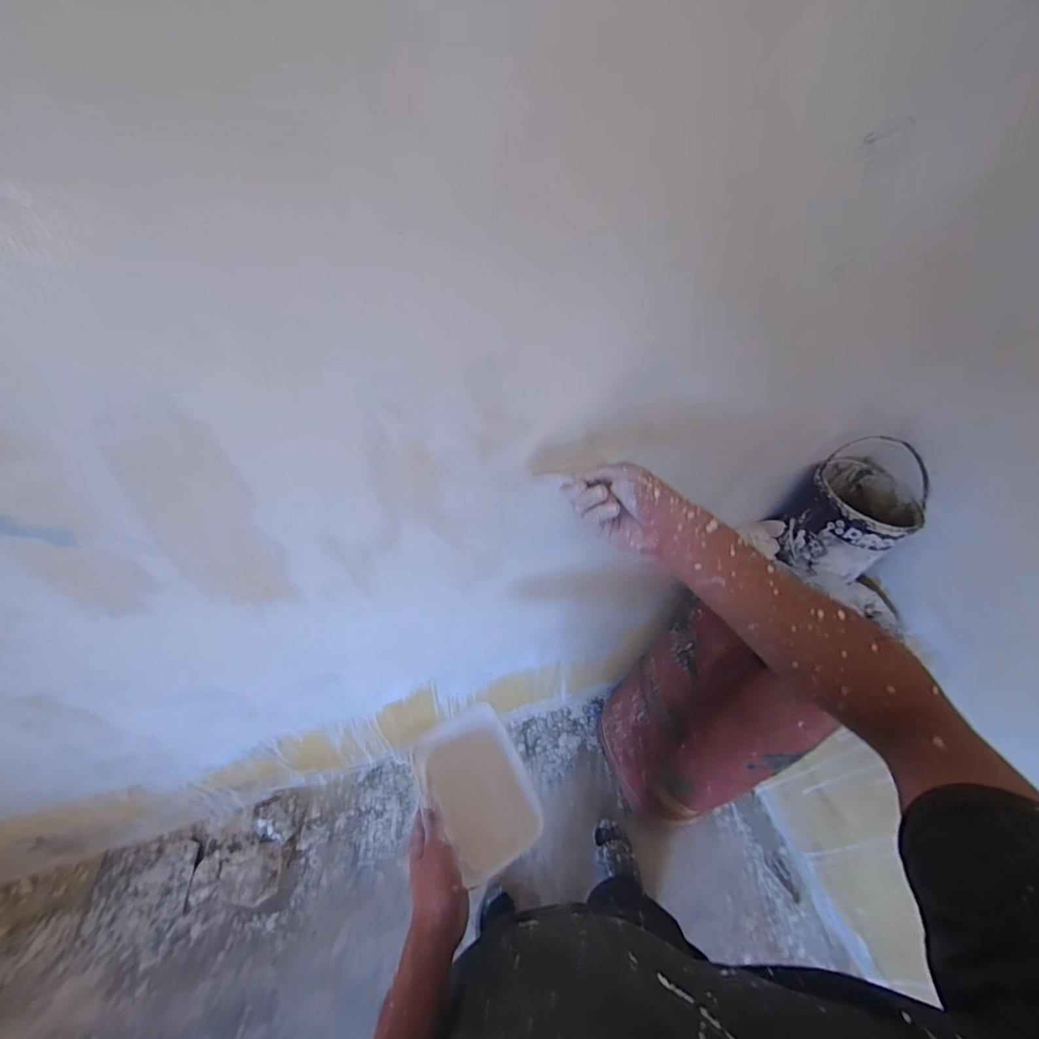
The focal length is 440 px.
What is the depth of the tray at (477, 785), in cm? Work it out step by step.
Opposite edges: (436, 728), (515, 861)
Real size ≈ 19.0 cm
Apparent size = √((515 − 436)² + (861 − 728)²) = 155 px
Distance = focal length × real size / apparent size = 440 × 19.0 / 155 = 53.9 cm
